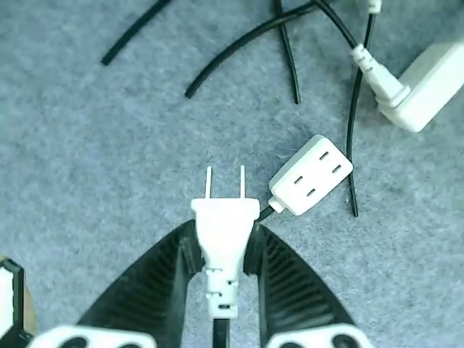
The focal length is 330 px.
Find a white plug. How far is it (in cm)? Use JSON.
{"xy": [223, 233], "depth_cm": 12.0}
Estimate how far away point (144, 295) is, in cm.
8.9
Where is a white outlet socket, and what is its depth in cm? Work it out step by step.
Location: (311, 177)
Endpoints: (275, 209), (338, 148)
Apparent size = √((338 − 275)² + (209 − 148)²) = 88 px
Physical size ≈ 5.5 cm
Distance = focal length × physical size ÷ apparent size = 330 × 5.5 ÷ 88 = 20.6 cm
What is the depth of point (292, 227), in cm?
23.2
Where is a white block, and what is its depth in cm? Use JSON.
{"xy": [432, 79], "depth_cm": 17.4}
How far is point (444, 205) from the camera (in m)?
0.228
